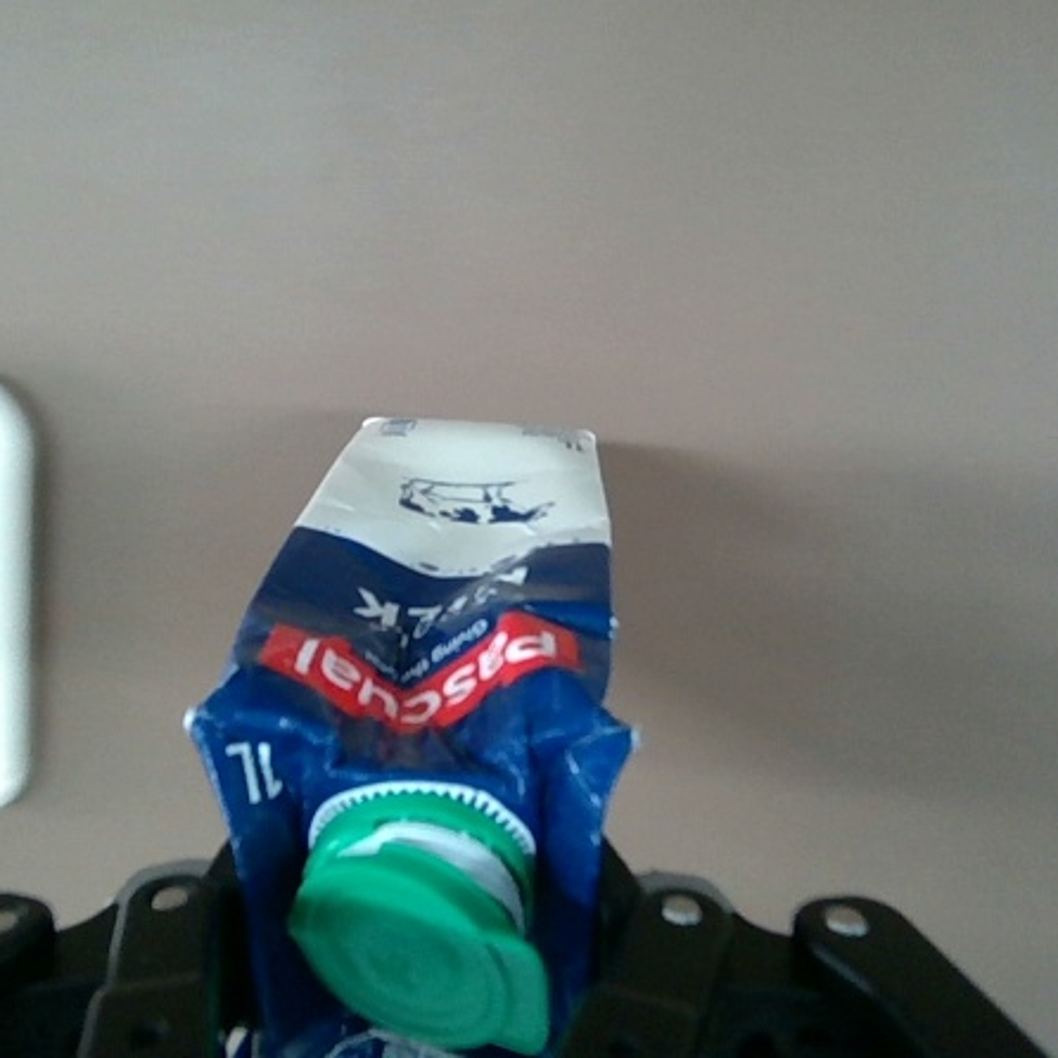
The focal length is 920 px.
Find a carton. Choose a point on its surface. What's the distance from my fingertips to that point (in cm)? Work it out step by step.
Where the fingertips would meet: at (431, 826), depth ≈ 16.4 cm
Carton: at (430, 679), depth ≈ 14.7 cm
Ahead = object depth - fingertip depth = 14.7 - 16.4 = -1.7 cm
Right of the fingertips ≈ 0.1 cm
Down from the fingertips ≈ -3.0 cm
Distance = √(ahead² + right² + down²) = √((-1.7)² + 0.1² + (-3.0)²) = 3.4 cm
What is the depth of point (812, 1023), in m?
0.095
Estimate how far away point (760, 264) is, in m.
0.341
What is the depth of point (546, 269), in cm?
35.3
